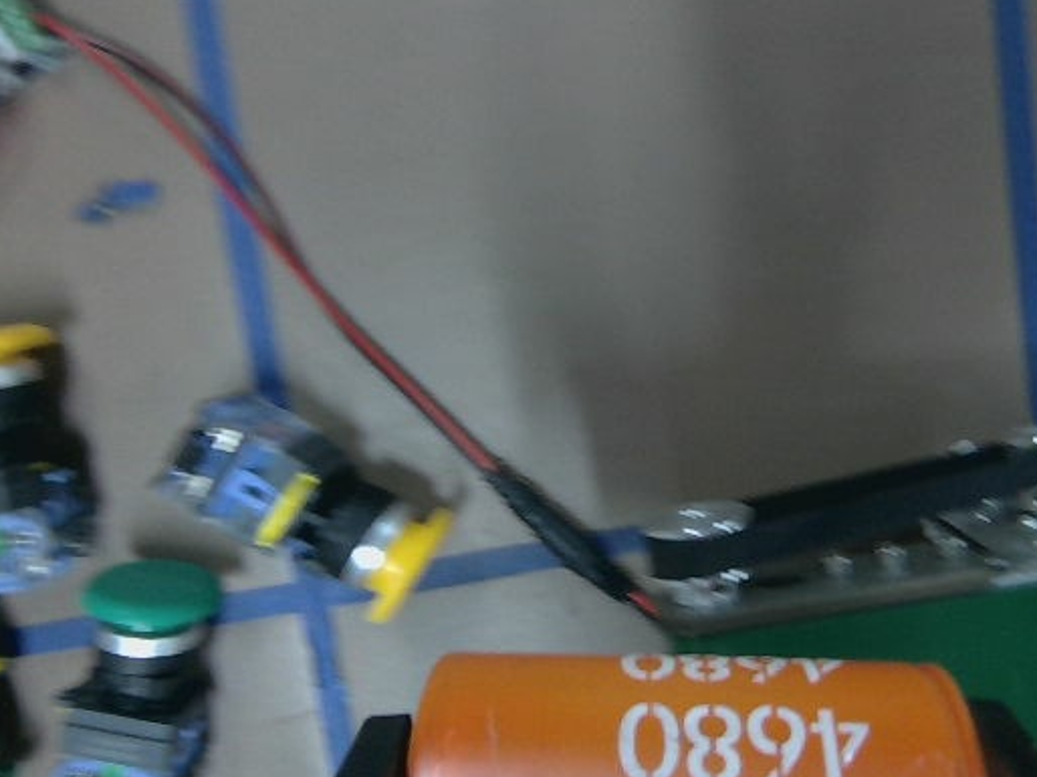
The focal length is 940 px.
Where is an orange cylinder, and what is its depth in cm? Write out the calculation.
Pixel: (634, 767)
Endpoints: (410, 766), (983, 766)
Span in pixels = 983 − 410 = 573 px
True span ≈ 7.8 cm
Distance from the camera = focal length × true span / span in pixels = 940 × 7.8 / 573 = 12.8 cm
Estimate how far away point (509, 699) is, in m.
0.134
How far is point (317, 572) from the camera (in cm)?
31.4
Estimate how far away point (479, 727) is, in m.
0.131
